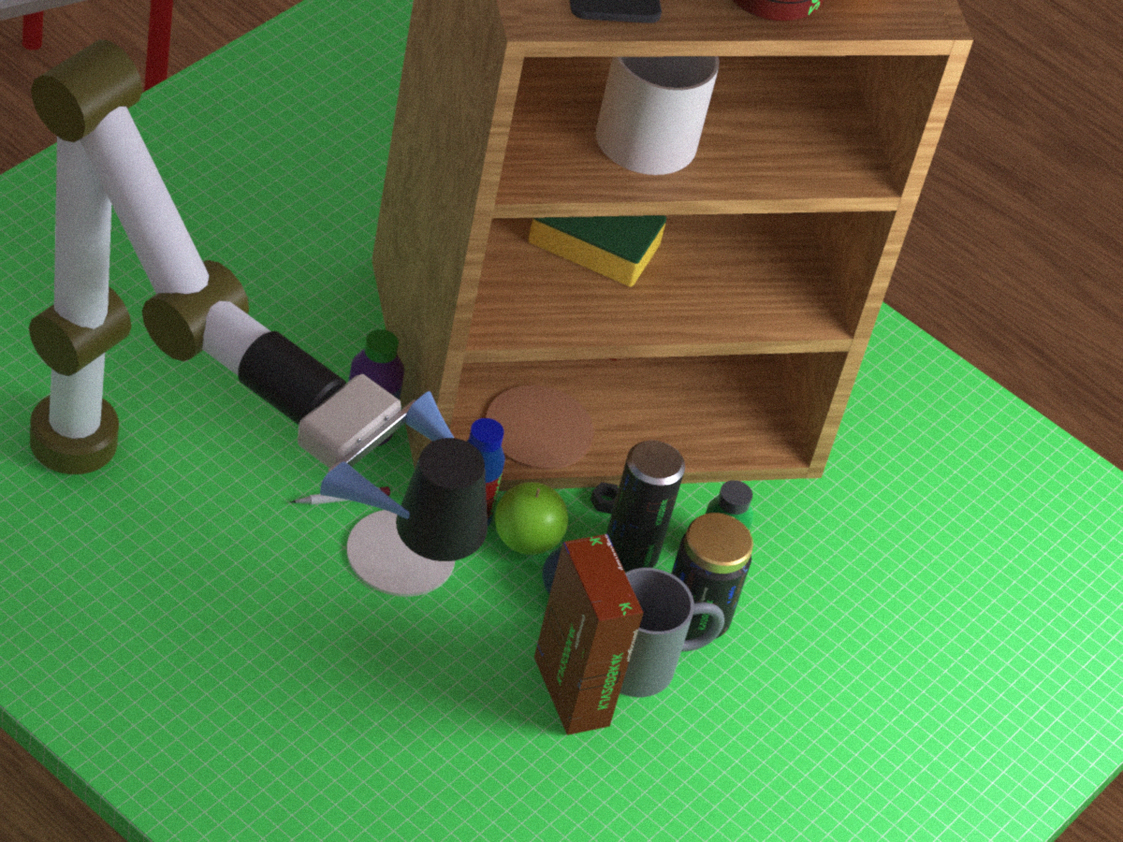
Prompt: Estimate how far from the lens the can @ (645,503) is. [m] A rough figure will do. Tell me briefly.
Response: I'd estimate 2.6 metres.

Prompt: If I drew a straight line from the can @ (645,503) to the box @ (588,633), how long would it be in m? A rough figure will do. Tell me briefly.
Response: approx 0.2 metres

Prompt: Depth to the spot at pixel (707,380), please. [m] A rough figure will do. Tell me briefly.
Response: About 2.9 metres.

